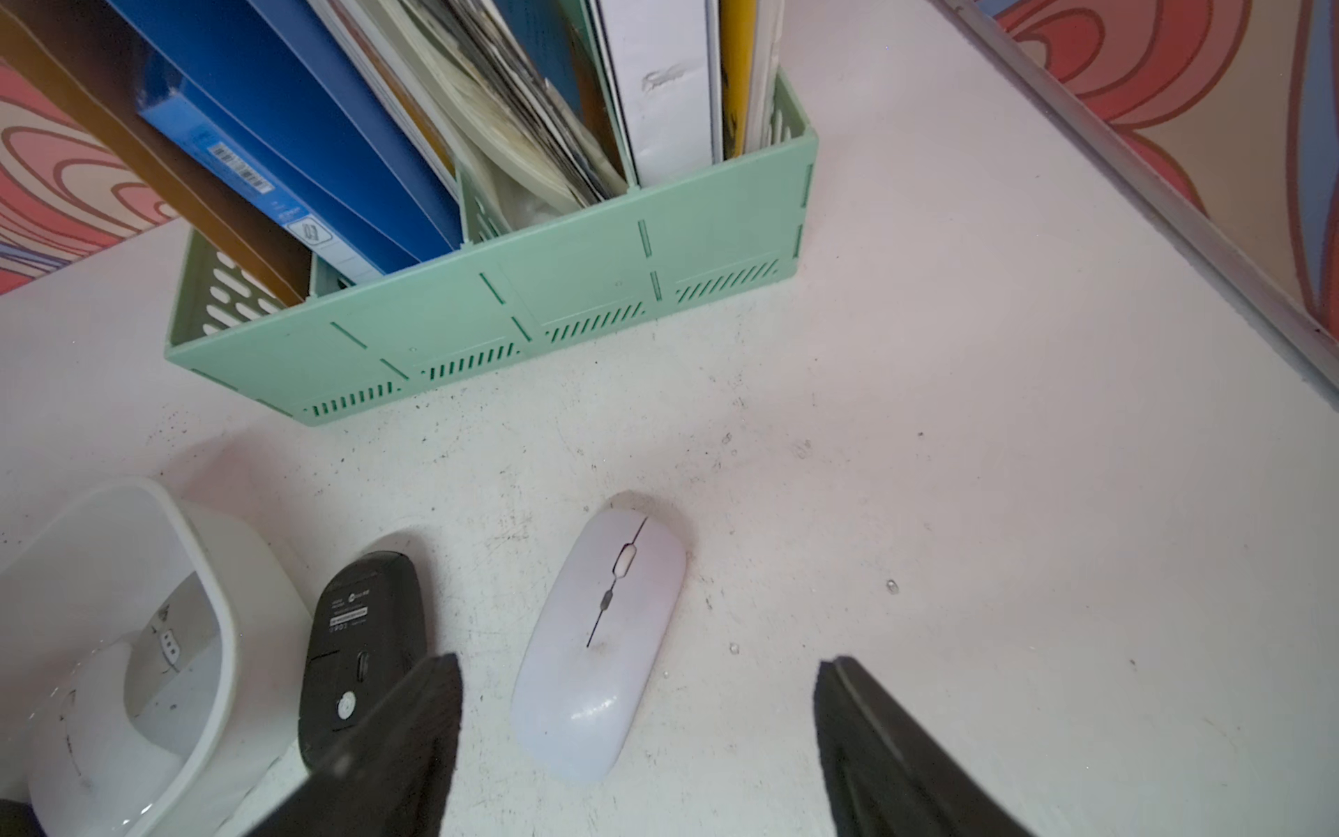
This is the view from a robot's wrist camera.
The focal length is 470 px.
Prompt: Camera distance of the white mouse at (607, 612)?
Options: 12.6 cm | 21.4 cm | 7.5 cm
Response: 21.4 cm

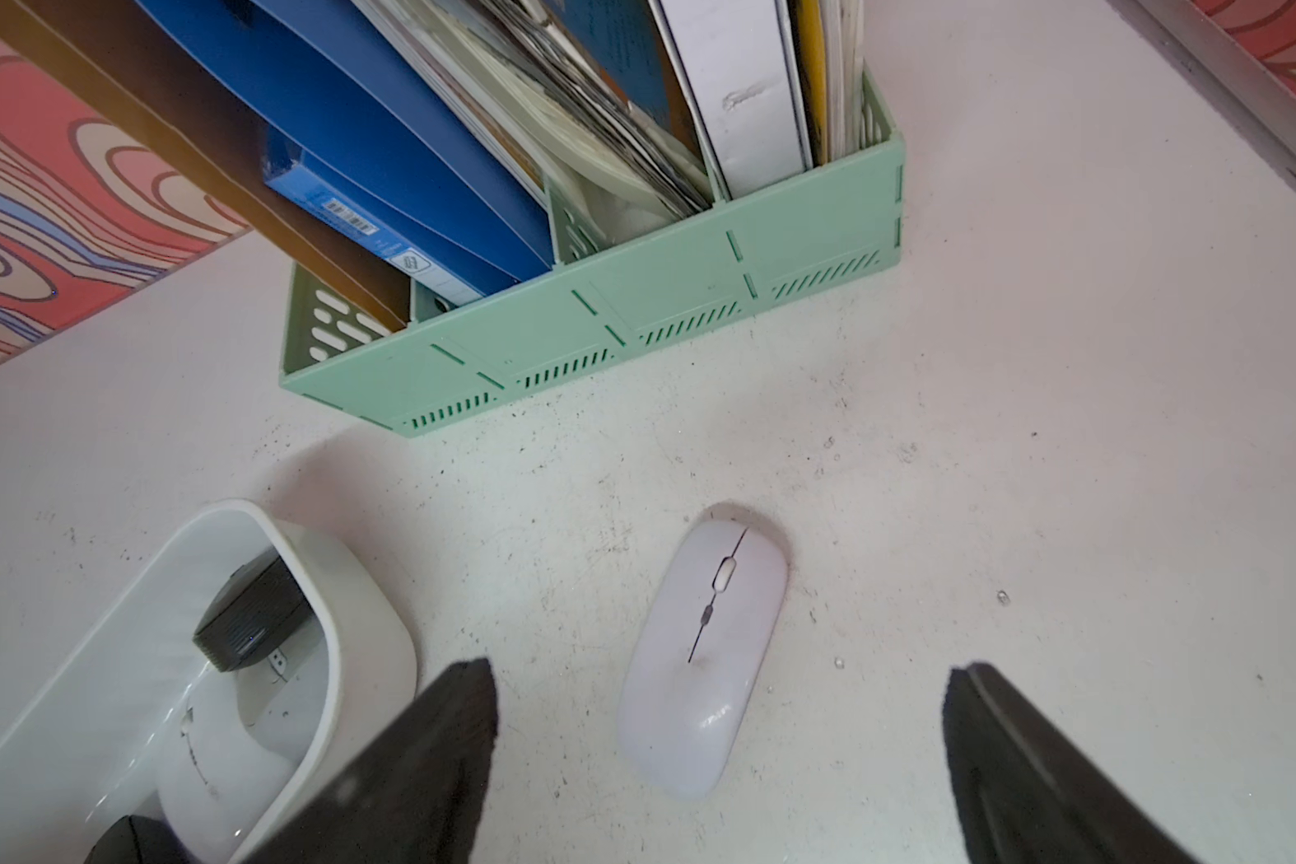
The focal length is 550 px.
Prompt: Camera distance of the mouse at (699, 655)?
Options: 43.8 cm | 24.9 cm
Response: 24.9 cm

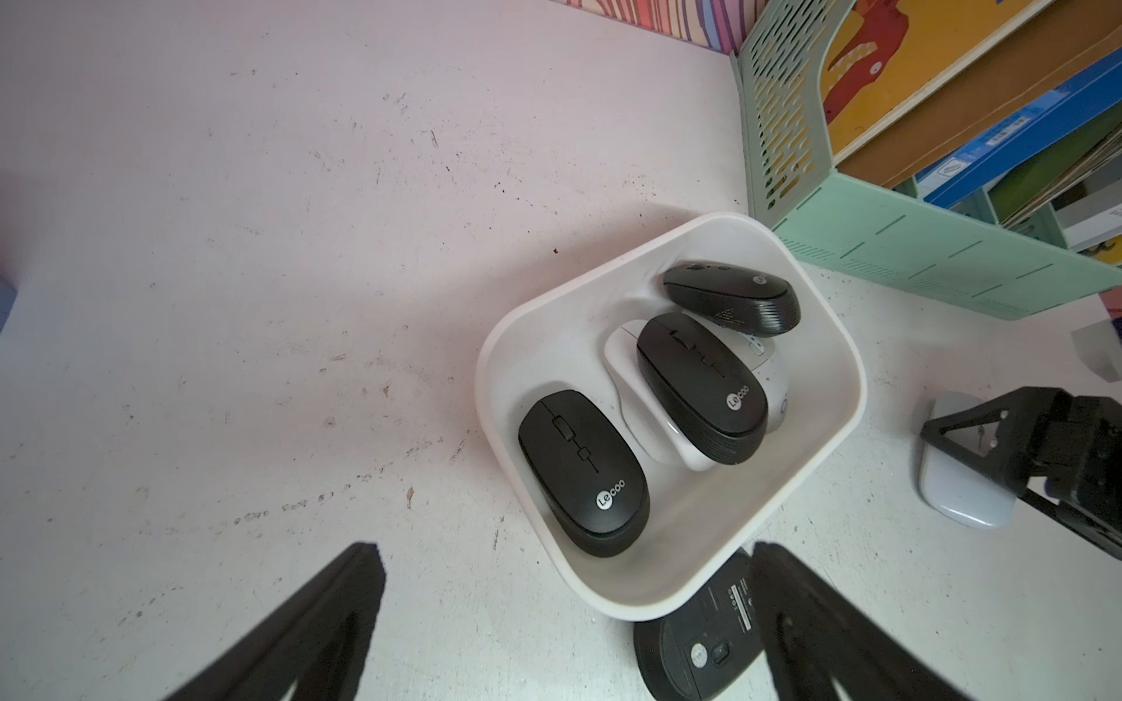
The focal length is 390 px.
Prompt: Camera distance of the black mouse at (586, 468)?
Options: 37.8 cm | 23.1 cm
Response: 23.1 cm

